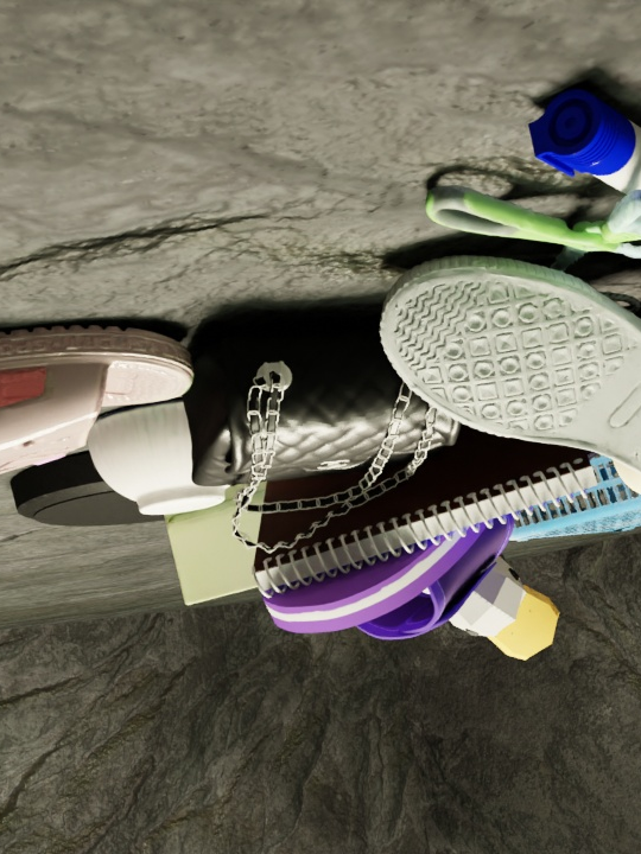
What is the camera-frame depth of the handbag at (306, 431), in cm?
60.5
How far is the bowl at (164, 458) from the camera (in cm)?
75.5
